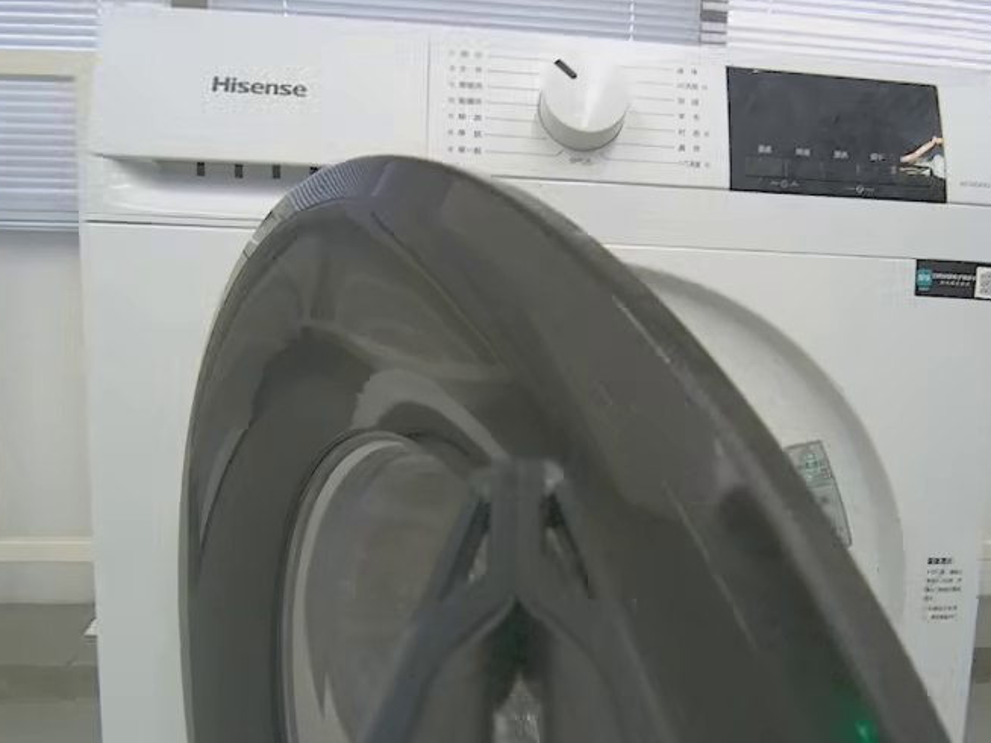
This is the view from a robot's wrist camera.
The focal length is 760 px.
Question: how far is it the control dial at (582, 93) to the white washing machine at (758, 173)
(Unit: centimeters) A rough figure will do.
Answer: 12

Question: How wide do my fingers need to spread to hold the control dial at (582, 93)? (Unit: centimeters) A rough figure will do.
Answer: 5

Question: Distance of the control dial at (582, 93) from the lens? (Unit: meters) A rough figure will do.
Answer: 0.43

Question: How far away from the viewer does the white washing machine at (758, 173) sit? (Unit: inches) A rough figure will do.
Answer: 18

